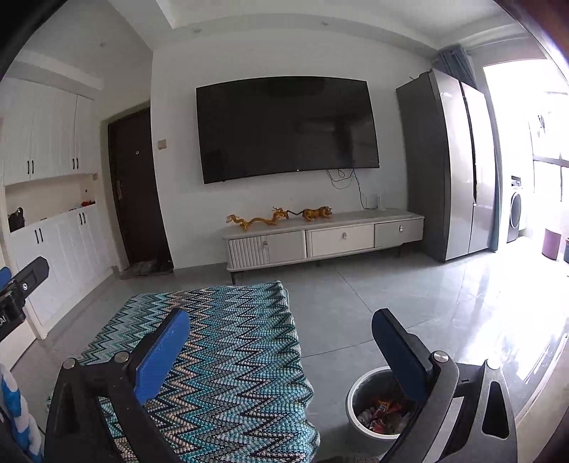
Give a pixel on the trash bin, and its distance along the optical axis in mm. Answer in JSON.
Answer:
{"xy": [359, 391], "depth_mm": 498}

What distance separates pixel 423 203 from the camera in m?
1.750

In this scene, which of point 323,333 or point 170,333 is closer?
point 170,333

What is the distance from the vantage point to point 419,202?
1810 millimetres

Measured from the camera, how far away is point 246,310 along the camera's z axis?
56.2cm

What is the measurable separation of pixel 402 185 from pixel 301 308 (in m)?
1.633

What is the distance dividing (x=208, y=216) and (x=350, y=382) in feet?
5.374

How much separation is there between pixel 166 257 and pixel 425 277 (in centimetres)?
267.1

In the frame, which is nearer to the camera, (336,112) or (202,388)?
(202,388)

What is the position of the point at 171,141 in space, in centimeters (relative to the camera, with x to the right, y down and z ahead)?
(-96.1, -93.9, 159.6)

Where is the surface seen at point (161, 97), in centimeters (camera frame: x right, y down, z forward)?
(-110.3, -139.4, 144.4)

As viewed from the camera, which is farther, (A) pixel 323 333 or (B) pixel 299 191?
(B) pixel 299 191

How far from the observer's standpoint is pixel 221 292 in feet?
2.167

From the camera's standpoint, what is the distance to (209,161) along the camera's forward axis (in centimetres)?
162.1

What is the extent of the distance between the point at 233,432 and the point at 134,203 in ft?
9.226

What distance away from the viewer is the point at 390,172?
6.184 ft

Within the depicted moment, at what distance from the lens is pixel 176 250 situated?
1.895 m

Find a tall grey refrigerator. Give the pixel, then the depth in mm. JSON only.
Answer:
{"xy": [448, 164], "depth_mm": 1301}

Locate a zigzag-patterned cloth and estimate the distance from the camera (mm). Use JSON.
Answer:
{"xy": [231, 356], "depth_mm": 402}

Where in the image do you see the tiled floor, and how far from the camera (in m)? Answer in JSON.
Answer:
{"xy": [408, 299], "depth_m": 1.236}

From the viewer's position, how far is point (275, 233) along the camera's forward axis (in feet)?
5.364

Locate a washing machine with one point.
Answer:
(517, 210)
